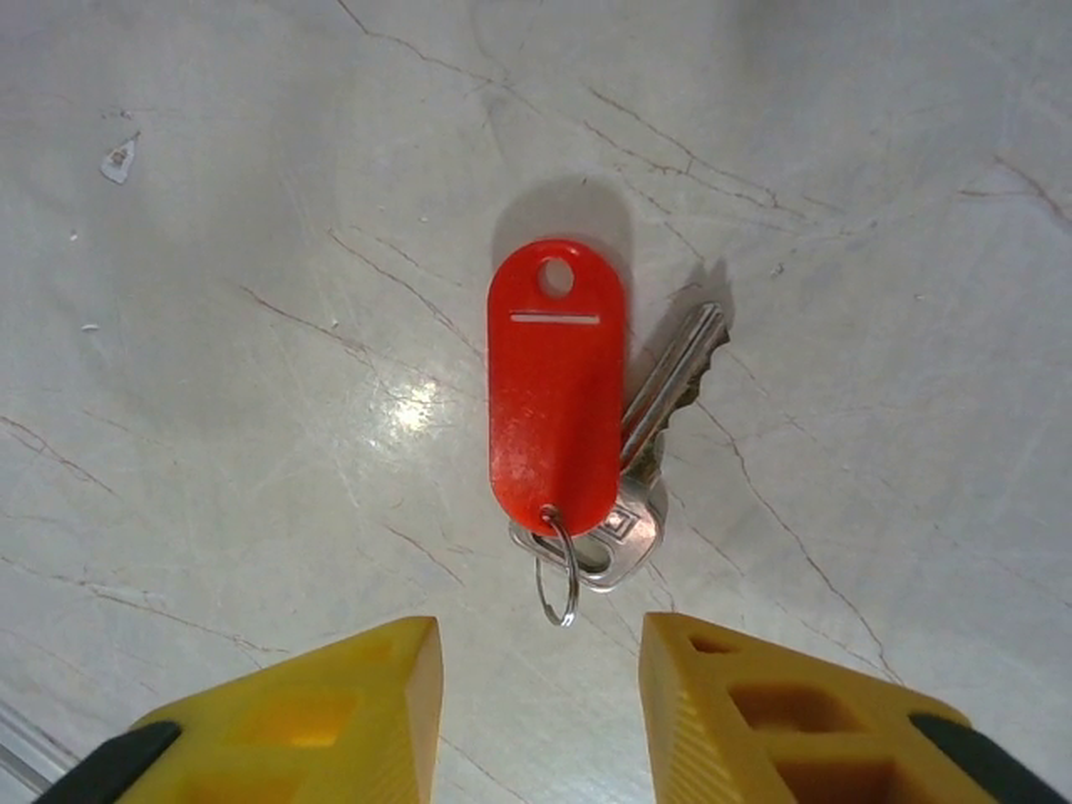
Question: Going from the bright red oval plastic tag located at (556, 347) to the key located at (612, 551), what are the camera-frame left/right, up/down and forward/back distances? [m] Positive means left and up and forward.
Answer: (-0.010, -0.034, 0.012)

Question: Is the bright red oval plastic tag thinner than 0.04m in width?
Answer: Yes.

